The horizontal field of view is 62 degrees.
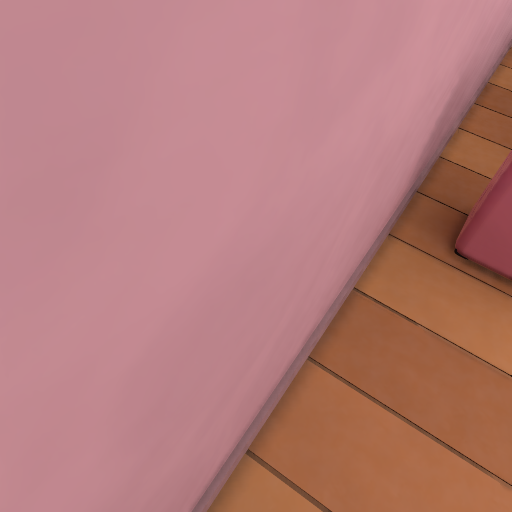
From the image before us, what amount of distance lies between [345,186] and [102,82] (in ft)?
1.44

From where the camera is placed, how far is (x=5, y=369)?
0.540 feet

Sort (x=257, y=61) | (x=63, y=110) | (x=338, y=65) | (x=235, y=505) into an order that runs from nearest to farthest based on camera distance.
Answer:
(x=63, y=110)
(x=257, y=61)
(x=338, y=65)
(x=235, y=505)

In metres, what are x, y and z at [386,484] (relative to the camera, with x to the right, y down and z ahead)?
(0.295, 0.516, 0.967)

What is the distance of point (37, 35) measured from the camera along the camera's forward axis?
0.364 feet

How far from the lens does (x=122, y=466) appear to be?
34.1 cm

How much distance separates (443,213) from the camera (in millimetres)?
1589

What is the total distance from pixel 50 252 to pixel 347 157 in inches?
14.94

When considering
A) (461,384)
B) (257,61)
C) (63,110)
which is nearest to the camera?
(63,110)

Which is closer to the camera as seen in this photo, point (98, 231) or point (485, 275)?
point (98, 231)

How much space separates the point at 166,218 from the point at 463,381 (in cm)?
117.4

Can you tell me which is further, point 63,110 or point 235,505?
point 235,505

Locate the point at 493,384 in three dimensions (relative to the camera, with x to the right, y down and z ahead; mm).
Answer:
(641, 347, 1157)

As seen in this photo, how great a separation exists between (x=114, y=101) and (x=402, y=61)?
0.42 metres

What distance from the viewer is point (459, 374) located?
3.824 feet

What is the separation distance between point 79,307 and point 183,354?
158 millimetres

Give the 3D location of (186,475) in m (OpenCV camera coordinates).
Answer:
(-0.096, 0.305, 0.594)

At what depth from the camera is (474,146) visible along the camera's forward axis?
1.91 meters

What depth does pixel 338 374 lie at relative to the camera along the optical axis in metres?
1.13

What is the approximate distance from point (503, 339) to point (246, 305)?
1129mm

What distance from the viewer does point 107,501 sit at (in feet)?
1.16

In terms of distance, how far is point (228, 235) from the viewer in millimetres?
290

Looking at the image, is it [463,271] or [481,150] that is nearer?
[463,271]
